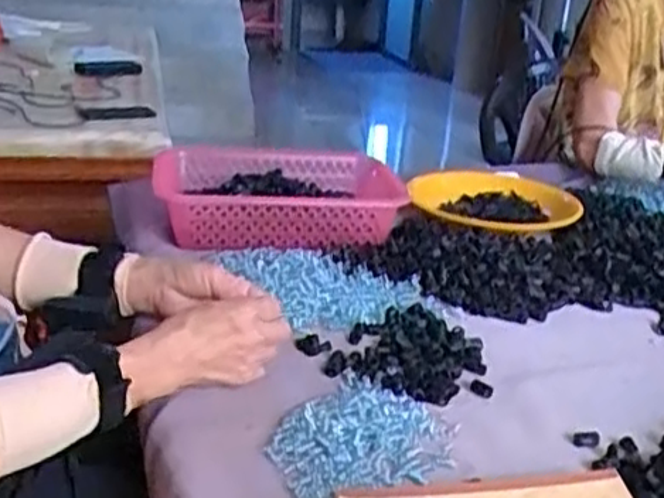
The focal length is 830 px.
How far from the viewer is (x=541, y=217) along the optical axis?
3.667 feet

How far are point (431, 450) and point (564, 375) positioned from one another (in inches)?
7.59

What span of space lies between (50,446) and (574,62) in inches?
39.61

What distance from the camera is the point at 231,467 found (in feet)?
1.996

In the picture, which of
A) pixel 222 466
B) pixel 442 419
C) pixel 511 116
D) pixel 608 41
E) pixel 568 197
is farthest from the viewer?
pixel 511 116

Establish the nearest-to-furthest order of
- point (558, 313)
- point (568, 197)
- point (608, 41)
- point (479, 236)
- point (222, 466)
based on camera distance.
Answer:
1. point (222, 466)
2. point (558, 313)
3. point (479, 236)
4. point (568, 197)
5. point (608, 41)

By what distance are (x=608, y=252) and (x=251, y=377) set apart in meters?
0.517

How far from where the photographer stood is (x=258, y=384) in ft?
2.265

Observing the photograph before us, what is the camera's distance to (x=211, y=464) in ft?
2.002

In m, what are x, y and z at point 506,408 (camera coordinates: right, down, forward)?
(0.151, 0.138, 0.714)

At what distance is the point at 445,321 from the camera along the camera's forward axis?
0.826m

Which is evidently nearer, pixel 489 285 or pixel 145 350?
pixel 145 350

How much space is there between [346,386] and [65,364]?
0.774ft

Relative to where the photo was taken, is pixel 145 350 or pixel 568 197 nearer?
pixel 145 350

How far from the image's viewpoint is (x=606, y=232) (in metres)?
1.053

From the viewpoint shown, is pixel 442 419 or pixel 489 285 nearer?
pixel 442 419

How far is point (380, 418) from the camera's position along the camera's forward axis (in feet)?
2.171

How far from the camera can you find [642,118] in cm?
132.3

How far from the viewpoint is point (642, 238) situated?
1.025 m

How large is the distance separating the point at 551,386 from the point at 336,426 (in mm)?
225

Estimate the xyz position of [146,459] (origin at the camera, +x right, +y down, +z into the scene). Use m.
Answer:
(-0.144, 0.163, 0.646)

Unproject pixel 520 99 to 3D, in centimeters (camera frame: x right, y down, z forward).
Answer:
(37.6, -29.8, 164.4)

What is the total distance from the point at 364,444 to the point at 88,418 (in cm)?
20.4
